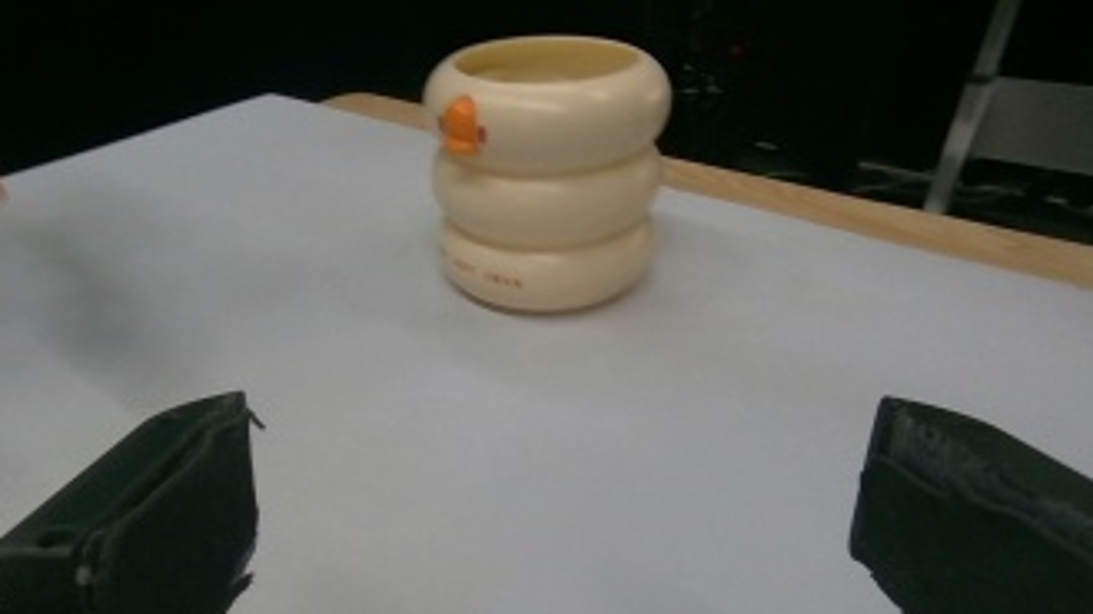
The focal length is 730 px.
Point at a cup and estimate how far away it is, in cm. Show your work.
Pixel: (543, 174)
Opposite edges: (433, 175), (659, 175)
Span in the image = 659 - 433 = 226 px
Actual span ≈ 9.6 cm
Depth = focal length × actual span / span in the image = 730 × 9.6 / 226 = 31.0 cm
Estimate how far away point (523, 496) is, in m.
0.24
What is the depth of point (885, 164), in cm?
185.3
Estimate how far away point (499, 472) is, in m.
0.25
